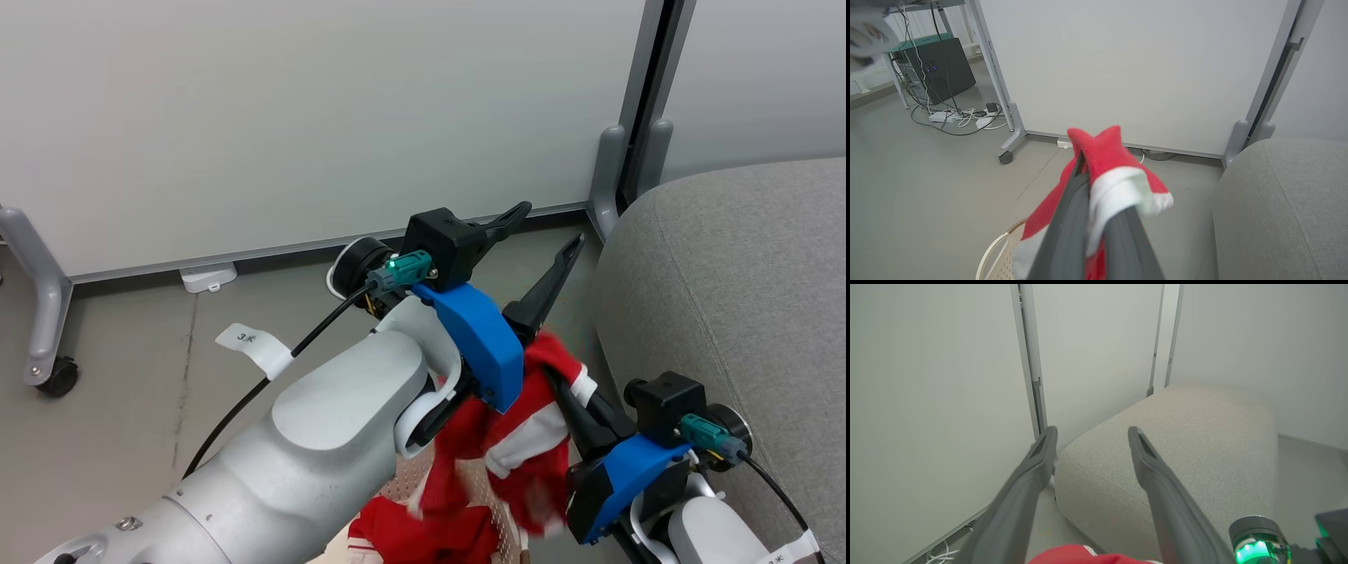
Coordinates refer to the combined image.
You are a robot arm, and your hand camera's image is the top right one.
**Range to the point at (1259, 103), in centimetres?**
approximately 59 centimetres

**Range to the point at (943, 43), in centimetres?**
approximately 157 centimetres

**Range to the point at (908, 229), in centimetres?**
approximately 64 centimetres

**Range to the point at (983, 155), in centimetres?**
approximately 96 centimetres

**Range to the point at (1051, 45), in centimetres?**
approximately 69 centimetres

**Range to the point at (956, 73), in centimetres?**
approximately 177 centimetres

